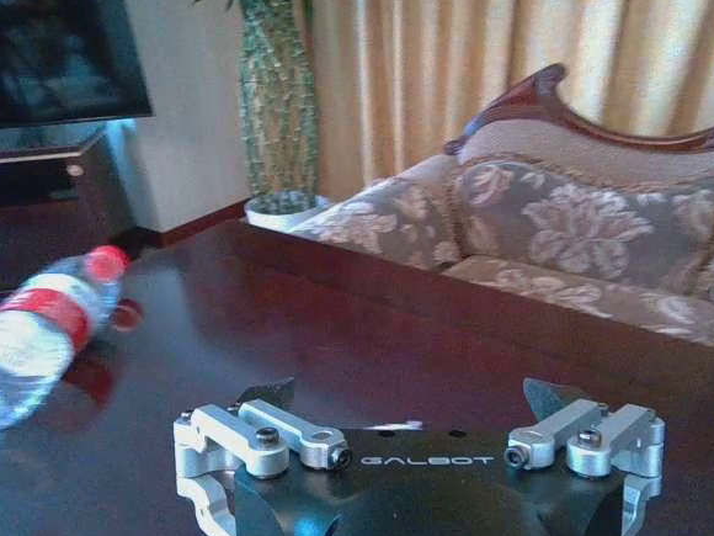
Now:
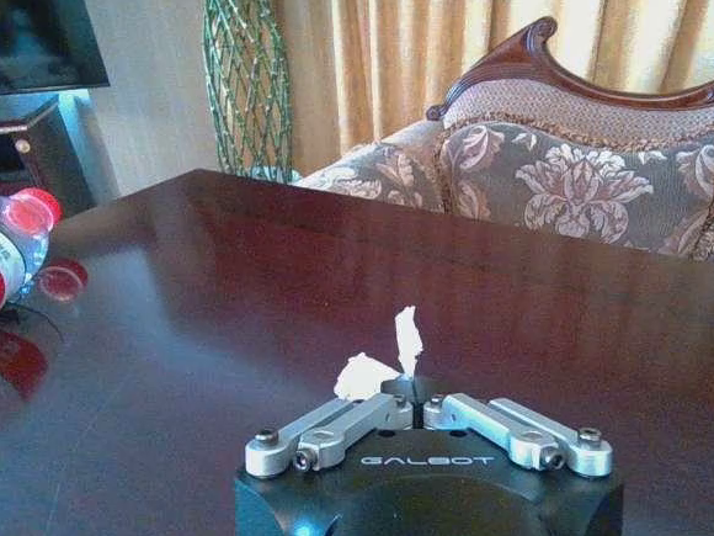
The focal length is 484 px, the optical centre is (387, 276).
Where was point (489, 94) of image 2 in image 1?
[501, 133]
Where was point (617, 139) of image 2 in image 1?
[620, 180]
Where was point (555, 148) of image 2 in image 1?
[560, 187]
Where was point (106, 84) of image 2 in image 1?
[149, 114]
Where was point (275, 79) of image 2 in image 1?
[303, 112]
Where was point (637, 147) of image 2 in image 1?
[637, 188]
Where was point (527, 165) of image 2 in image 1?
[533, 203]
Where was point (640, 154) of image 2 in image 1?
[641, 196]
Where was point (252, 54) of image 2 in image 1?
[284, 91]
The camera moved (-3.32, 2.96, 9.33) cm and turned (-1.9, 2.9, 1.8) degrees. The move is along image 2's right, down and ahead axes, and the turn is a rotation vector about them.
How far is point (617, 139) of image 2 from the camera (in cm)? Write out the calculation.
Same point in image 1: (620, 180)
Lens distortion: small
Without the rotation = (620, 180) rotated by (1.9, -2.9, -1.8) degrees = (589, 159)
Parallax in x = 589 − 617 = -28 px
Pixels from centre = 589 − 387 = 202 px
Depth = (focal length × move right − pixels from centre × move ahead) ÷ parallax = (484 × (-3.32) − 202 × 9.33) ÷ (-28) = (-1606.88 − 1884.66) ÷ (-28) = -3491.54 ÷ (-28) = 124.7 cm
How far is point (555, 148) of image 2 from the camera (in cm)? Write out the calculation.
Same point in image 1: (560, 187)
Lens distortion: small
Without the rotation = (560, 187) rotated by (1.9, -2.9, -1.8) degrees = (531, 167)
Parallax in x = 531 − 555 = -24 px
Pixels from centre = 531 − 387 = 144 px
Depth = (focal length × move right − pixels from centre × move ahead) ÷ parallax = (484 × (-3.32) − 144 × 9.33) ÷ (-24) = (-1606.88 − 1343.52) ÷ (-24) = -2950.4 ÷ (-24) = 122.9 cm
